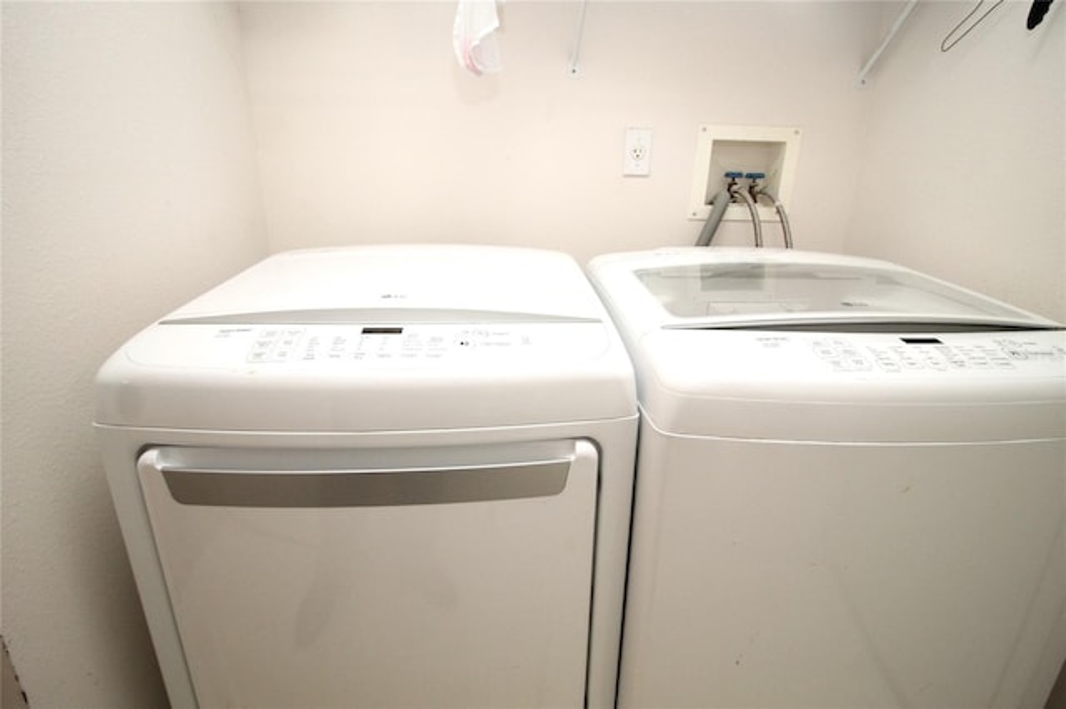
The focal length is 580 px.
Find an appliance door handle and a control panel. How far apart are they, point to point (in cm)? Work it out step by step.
Appliance door handle: at (352, 481), depth ≈ 62.7 cm
Control panel: at (383, 342), depth ≈ 65.0 cm
Offset across the image ≈ 15.5 cm
Depth offset = 65.0 − 62.7 = 2.3 cm
Total distance = √(offset across the image² + depth offset²) = √(15.5² + 2.3²) = 15.7 cm
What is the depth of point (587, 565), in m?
0.694
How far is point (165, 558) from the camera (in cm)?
67.3
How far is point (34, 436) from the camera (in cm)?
67.7
